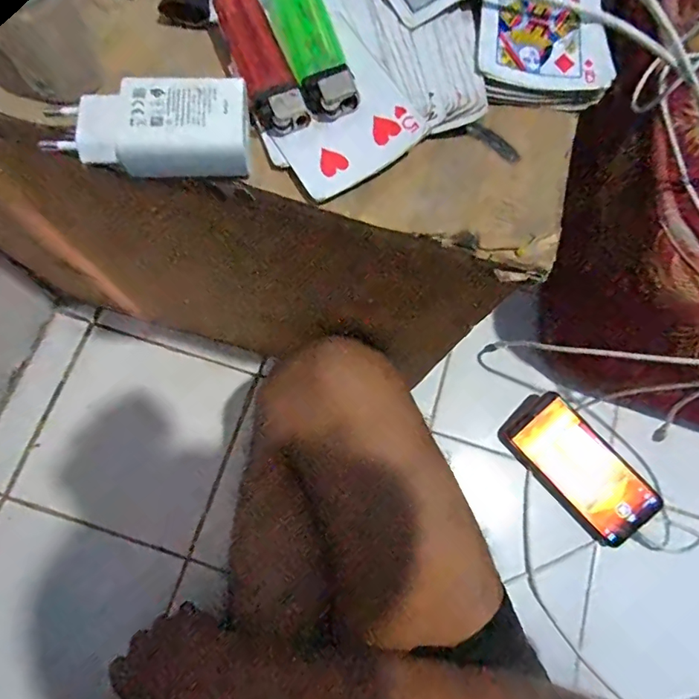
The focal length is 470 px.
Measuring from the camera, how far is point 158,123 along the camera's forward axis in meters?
0.196

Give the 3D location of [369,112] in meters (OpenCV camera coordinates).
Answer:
(0.009, -0.110, 0.220)

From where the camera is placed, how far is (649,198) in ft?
1.232

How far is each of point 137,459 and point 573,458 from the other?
47.6 centimetres

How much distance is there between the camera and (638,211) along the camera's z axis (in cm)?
37.4

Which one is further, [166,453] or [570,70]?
[166,453]

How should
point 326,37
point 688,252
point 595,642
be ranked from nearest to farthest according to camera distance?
point 326,37, point 688,252, point 595,642

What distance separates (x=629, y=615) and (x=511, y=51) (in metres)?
0.538

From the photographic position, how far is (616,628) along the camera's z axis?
0.484 m

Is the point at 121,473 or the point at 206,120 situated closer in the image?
the point at 206,120

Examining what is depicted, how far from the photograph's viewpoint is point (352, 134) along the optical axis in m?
0.219

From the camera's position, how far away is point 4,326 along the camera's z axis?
1.664 feet

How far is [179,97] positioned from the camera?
20.0cm

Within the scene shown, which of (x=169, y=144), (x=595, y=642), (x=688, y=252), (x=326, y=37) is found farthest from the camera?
(x=595, y=642)

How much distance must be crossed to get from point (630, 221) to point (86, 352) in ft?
1.846

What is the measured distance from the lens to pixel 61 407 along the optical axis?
52.3 centimetres

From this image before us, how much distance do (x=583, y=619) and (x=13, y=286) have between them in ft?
2.281

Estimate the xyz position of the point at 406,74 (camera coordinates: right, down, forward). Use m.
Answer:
(0.027, -0.131, 0.225)

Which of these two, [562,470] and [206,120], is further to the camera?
[562,470]

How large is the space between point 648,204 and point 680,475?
0.323 metres

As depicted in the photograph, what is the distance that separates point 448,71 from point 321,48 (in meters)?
0.061

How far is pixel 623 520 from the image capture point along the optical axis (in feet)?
1.627

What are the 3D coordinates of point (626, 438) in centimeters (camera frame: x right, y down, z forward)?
(31.8, 10.2, 54.1)
